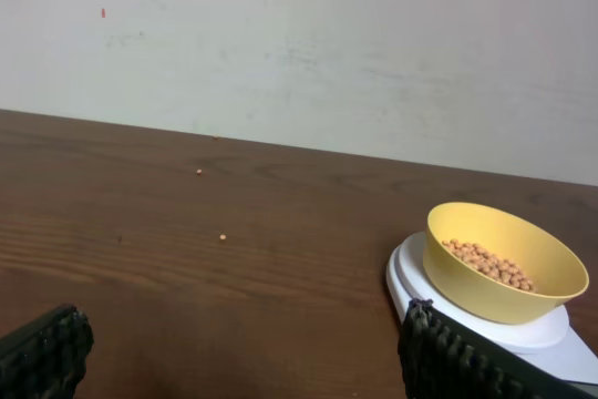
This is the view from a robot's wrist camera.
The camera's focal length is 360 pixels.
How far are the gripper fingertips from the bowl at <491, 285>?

0.238 m.

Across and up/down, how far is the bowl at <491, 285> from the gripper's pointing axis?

0.174 m right, 0.095 m down.

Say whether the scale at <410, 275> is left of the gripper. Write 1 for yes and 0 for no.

0

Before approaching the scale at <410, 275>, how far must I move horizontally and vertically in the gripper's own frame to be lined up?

0.144 m right, 0.129 m down.

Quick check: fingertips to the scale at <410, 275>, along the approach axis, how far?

0.187 m.

